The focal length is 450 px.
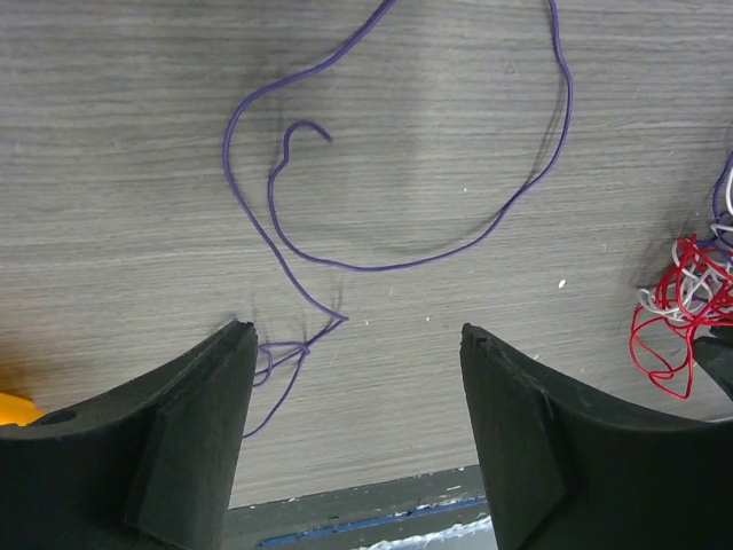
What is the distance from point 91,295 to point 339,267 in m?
0.108

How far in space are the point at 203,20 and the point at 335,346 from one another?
0.529 feet

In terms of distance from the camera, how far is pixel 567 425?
0.074m

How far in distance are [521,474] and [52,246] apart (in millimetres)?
183

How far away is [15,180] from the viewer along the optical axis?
15.6 cm

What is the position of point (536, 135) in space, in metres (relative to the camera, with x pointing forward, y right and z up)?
(0.193, 0.073, 0.061)

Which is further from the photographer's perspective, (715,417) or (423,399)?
(715,417)

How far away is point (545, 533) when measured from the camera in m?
0.083

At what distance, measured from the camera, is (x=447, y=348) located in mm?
267

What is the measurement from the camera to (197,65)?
0.148 metres

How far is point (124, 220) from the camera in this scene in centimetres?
17.4

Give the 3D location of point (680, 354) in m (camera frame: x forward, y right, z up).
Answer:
(0.335, 0.236, -0.058)

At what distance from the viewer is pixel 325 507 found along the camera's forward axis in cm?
35.2

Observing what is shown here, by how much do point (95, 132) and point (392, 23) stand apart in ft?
0.356

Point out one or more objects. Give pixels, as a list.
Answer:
- single purple cable (367, 269)

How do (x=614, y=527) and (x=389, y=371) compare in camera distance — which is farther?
(x=389, y=371)

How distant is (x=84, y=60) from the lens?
13.9cm
